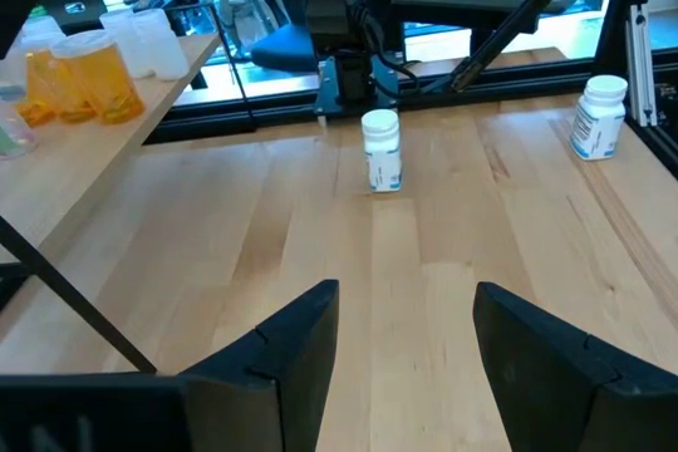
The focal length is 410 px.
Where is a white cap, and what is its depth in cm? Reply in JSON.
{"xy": [83, 43], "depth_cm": 32.2}
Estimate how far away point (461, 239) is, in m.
0.408
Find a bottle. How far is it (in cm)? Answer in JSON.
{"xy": [599, 111], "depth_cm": 43.6}
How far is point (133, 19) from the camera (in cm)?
38.5
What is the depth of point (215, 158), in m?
0.581
